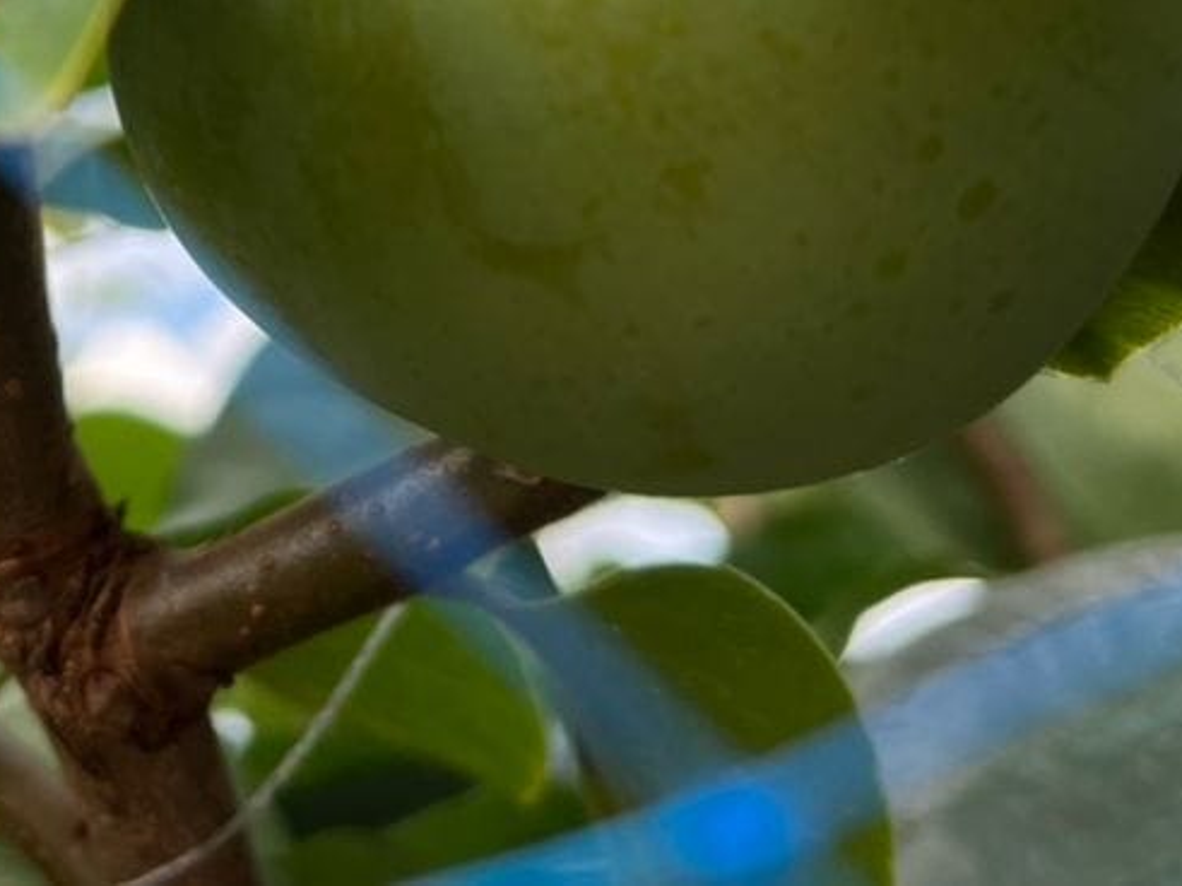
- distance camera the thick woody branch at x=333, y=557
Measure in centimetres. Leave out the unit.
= 29.9
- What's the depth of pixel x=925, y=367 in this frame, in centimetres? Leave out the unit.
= 27.3
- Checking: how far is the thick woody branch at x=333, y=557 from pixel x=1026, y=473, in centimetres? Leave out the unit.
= 15.6
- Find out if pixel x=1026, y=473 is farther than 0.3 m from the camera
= yes
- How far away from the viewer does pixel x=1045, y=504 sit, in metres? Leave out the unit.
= 0.435
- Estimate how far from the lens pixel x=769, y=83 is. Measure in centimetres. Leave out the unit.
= 25.8
